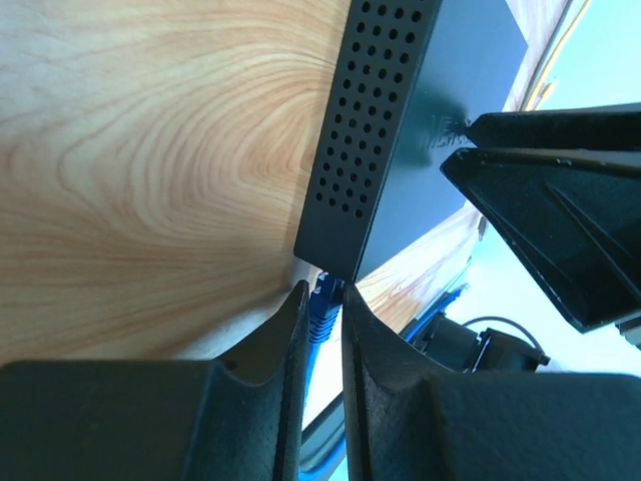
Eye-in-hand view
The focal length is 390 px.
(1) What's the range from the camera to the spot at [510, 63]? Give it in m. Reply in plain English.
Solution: Looking through the camera, the spot at [510, 63] is about 0.190 m away.
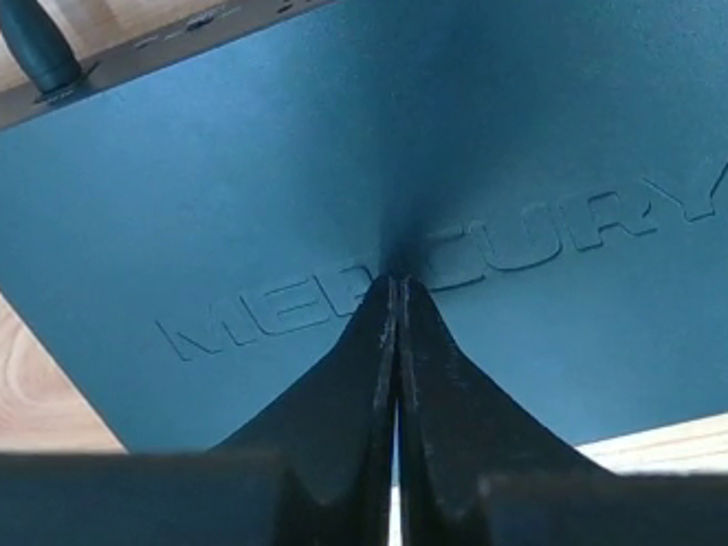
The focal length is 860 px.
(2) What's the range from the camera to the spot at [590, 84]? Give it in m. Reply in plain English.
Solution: Looking through the camera, the spot at [590, 84] is about 0.123 m away.
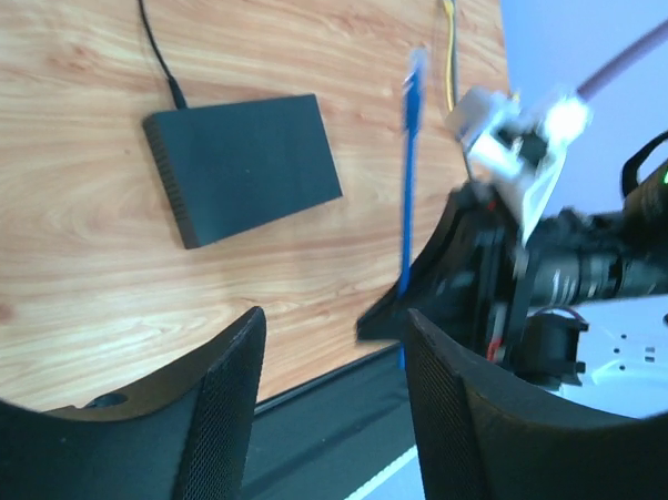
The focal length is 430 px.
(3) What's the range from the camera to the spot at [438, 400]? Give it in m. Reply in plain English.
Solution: Looking through the camera, the spot at [438, 400] is about 0.099 m away.
